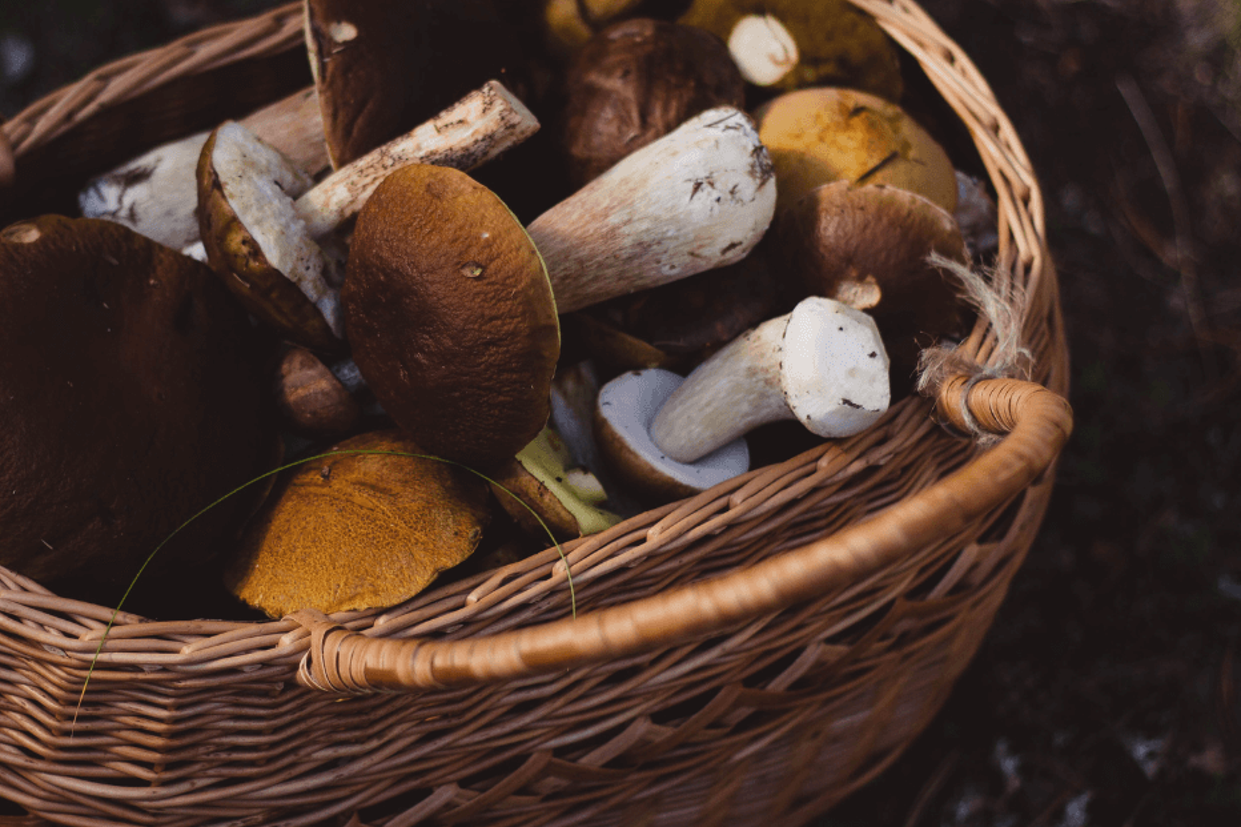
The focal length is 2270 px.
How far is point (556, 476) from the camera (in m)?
0.71
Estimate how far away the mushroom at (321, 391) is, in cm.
74.0
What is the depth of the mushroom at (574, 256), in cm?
68.7
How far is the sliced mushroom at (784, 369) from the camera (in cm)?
70.1
